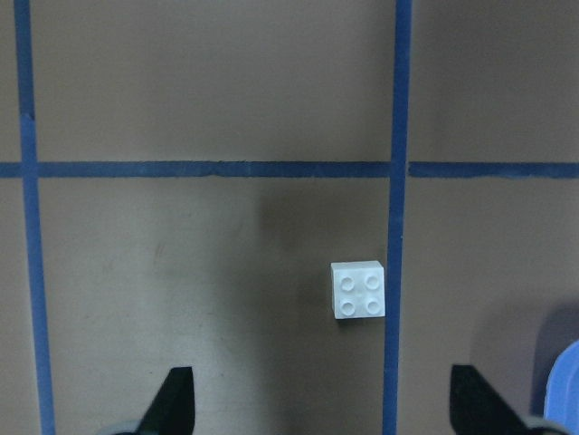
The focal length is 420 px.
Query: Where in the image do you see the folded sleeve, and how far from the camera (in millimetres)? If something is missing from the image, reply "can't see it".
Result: can't see it
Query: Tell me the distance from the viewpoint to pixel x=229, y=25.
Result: About 242 millimeters
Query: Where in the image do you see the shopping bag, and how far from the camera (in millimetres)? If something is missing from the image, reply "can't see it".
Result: can't see it
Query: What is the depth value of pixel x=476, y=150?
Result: About 253 millimeters
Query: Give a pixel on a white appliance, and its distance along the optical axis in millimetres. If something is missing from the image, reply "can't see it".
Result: can't see it
